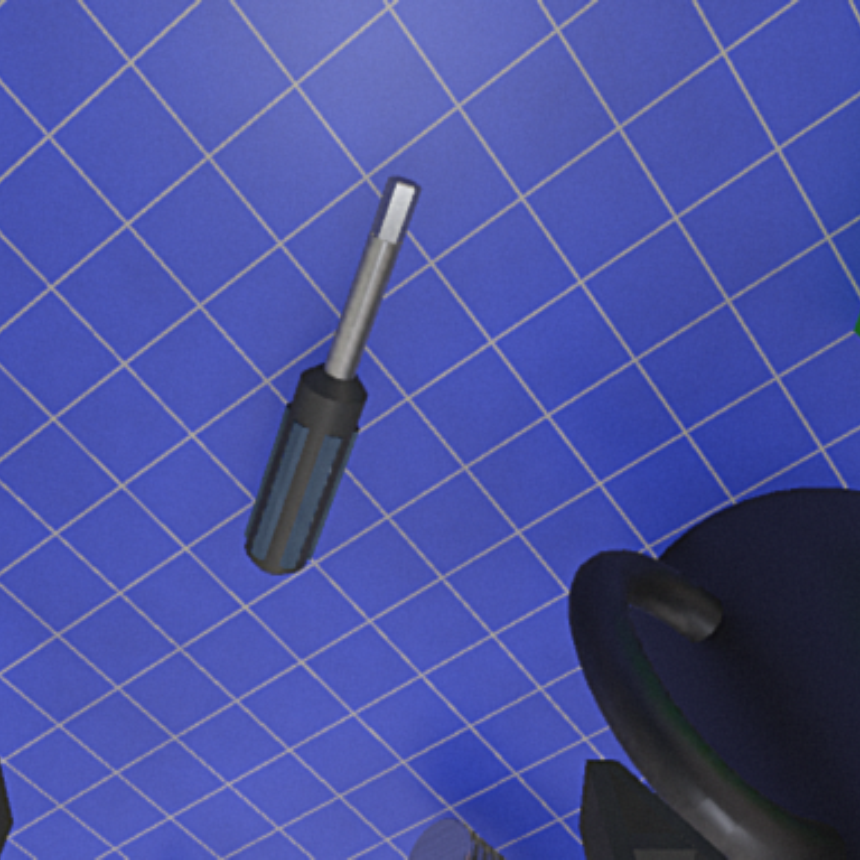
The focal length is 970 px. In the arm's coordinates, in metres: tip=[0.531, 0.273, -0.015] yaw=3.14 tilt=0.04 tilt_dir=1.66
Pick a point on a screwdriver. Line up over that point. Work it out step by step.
Screwdriver: pixel (325, 408)
Where the gripper would land: (321, 455)
Error right in the picture ~ 0.001 m
Error up in the picture ~ 0.010 m
Picture right, in the arm's axes = (cos(yaw), sin(yaw)) = (cos(3.14), sin(3.14)) = (-1.000, 0.002)
Picture up, in the arm's axes = (-sin(yaw), cos(yaw)) = (-0.002, -1.000)
Move = error right * picture right + error up * picture up = 0.001 * (-1.000, 0.002) + 0.010 * (-0.002, -1.000) = (-0.001, -0.010) m
Target = tip + move = (0.531, 0.273) + (-0.001, -0.010) = (0.530, 0.263) m
Length of the move = sqrt((-0.001)**2 + (-0.010)**2) = 0.010 m
Already lined up (within 0.02 m)? 0.010 < 0.02, so yes
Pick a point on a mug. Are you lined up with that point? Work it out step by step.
Mug: pixel (769, 672)
Where the gripper would land: (321, 455)
Error right in the picture ~ 0.076 m
Error up in the picture ~ -0.025 m
Picture right, in the arm's axes = (cos(yaw), sin(yaw)) = (cos(3.14), sin(3.14)) = (-1.000, 0.002)
Picture up, in the arm's axes = (-sin(yaw), cos(yaw)) = (-0.002, -1.000)
Move = error right * picture right + error up * picture up = 0.076 * (-1.000, 0.002) + (-0.025) * (-0.002, -1.000) = (-0.076, 0.025) m
Target = tip + move = (0.531, 0.273) + (-0.076, 0.025) = (0.455, 0.298) m
Length of the move = sqrt((-0.076)**2 + 0.025**2) = 0.080 m
Lined up (within 0.02 m)? 0.080 >= 0.02, so no
